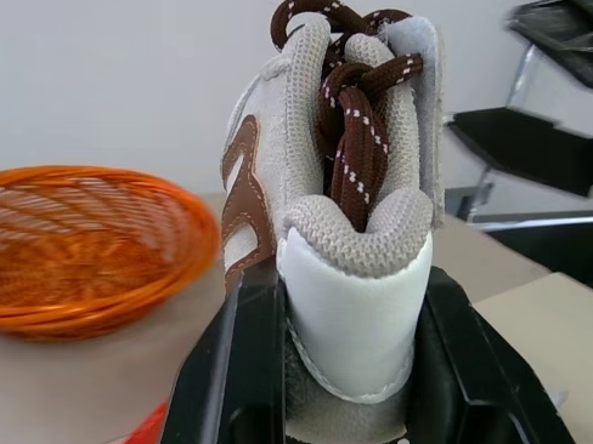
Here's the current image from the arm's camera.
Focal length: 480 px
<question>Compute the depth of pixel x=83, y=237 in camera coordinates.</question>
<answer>51.7 centimeters</answer>
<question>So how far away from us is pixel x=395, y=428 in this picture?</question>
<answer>7.6 centimeters</answer>
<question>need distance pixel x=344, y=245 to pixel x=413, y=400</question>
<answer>2.9 centimeters</answer>
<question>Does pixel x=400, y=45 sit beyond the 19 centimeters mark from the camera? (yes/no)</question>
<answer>no</answer>
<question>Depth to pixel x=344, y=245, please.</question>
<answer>6.4 centimeters</answer>
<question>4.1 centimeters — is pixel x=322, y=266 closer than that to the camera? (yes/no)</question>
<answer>no</answer>
